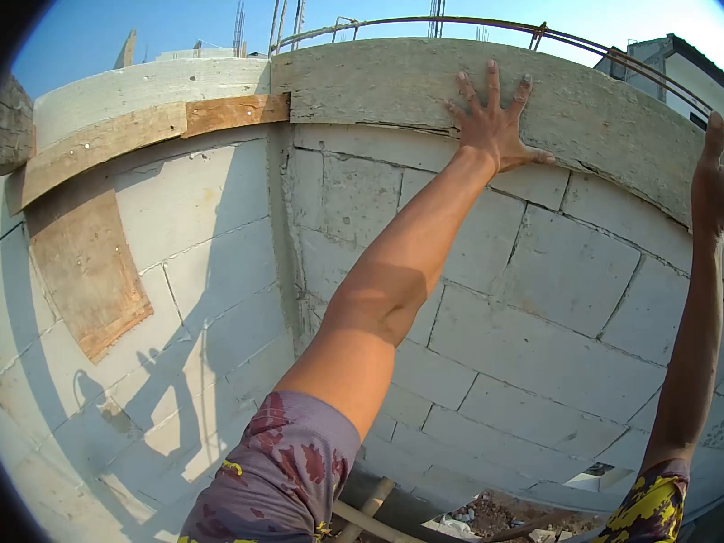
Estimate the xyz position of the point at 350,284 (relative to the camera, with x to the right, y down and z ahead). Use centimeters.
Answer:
(-0.9, 1.1, 22.9)

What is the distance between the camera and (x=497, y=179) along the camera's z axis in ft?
1.354

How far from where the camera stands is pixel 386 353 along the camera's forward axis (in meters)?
0.210

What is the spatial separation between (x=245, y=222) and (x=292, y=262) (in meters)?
0.201

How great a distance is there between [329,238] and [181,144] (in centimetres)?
42.2

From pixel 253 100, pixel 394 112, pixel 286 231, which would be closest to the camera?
pixel 394 112

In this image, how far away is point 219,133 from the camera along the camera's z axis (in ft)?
1.581

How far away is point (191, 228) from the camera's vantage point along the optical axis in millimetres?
518

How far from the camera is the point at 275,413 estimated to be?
16.3cm

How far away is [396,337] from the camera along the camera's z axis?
0.236 m

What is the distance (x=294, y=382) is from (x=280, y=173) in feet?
1.992

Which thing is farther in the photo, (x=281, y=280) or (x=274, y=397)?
(x=281, y=280)

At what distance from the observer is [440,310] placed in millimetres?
588

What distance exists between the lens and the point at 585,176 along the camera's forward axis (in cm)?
31.5

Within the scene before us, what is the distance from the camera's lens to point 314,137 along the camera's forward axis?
0.578 metres

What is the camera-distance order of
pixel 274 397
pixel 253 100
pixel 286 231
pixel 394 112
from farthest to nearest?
pixel 286 231
pixel 253 100
pixel 394 112
pixel 274 397

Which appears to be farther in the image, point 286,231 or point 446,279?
point 286,231

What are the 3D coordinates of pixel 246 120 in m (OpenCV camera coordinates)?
(-0.238, -0.300, 0.467)

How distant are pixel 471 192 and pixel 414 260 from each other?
0.357 ft

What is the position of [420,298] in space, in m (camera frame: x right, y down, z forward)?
(0.053, 0.024, 0.252)

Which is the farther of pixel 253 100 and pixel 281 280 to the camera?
pixel 281 280

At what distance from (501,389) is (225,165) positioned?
82.6cm

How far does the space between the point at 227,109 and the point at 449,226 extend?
1.520 feet
